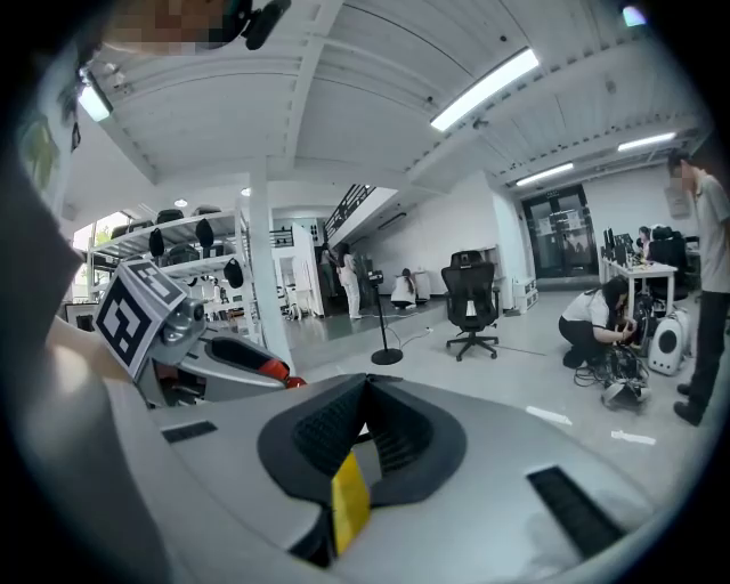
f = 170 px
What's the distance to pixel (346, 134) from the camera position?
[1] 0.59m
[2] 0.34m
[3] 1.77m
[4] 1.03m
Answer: 3
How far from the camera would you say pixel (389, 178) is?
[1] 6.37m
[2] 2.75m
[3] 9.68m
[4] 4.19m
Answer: 2
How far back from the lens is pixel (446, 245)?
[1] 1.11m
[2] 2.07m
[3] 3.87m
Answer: 3
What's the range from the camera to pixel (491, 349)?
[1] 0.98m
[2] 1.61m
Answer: 2
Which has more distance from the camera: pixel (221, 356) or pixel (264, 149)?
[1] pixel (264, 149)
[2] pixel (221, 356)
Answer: 1
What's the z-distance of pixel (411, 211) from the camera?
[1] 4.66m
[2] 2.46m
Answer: 1
